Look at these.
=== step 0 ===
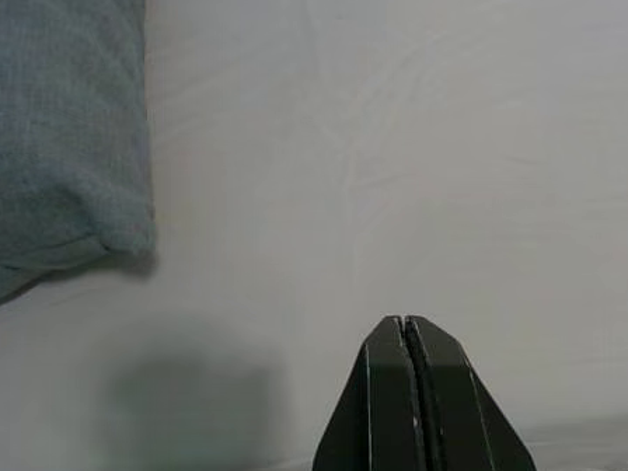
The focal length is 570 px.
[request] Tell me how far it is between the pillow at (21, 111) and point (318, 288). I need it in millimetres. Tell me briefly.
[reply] That's roughly 171 mm.
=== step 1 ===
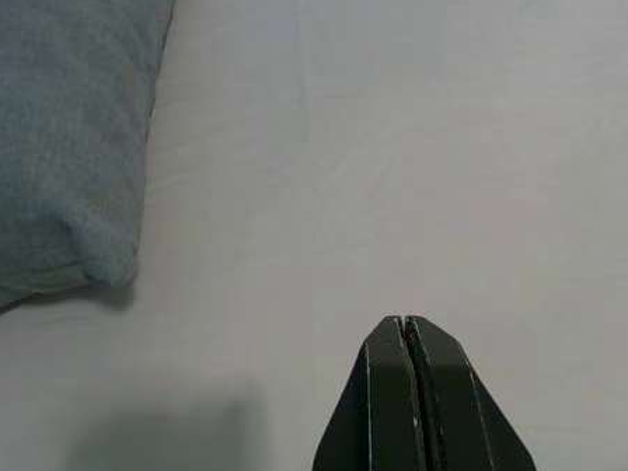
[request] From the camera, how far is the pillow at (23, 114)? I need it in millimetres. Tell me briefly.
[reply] 315 mm or so.
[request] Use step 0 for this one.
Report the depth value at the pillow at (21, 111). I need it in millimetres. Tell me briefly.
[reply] The camera is 273 mm from the pillow at (21, 111).
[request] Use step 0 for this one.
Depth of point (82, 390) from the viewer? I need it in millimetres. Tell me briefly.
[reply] Around 340 mm.
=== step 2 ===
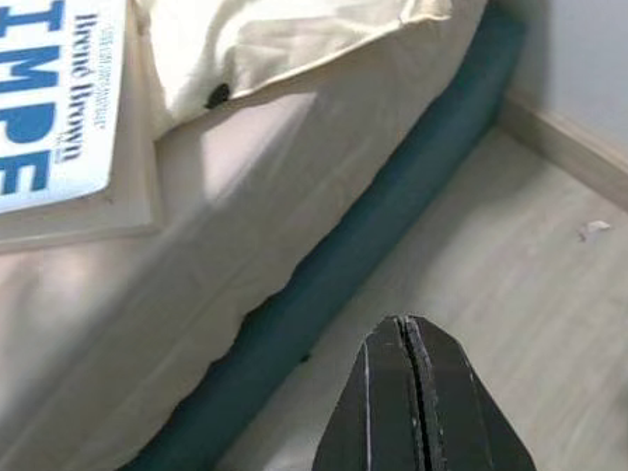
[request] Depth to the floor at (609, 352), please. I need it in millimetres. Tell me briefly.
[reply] About 667 mm from the camera.
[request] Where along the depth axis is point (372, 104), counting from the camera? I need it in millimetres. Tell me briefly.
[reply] Depth: 421 mm.
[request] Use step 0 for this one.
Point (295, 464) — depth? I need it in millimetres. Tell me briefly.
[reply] 307 mm or so.
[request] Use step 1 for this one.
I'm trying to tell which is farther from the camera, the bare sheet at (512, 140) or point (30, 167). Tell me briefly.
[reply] The more distant is the bare sheet at (512, 140).
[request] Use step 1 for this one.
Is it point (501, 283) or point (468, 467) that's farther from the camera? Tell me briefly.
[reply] That would be point (501, 283).
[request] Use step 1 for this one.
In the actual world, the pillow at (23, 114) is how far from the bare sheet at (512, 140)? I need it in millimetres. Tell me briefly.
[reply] My estimate is 309 mm.
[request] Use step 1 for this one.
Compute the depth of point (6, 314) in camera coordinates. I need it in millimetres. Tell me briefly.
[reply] The depth is 384 mm.
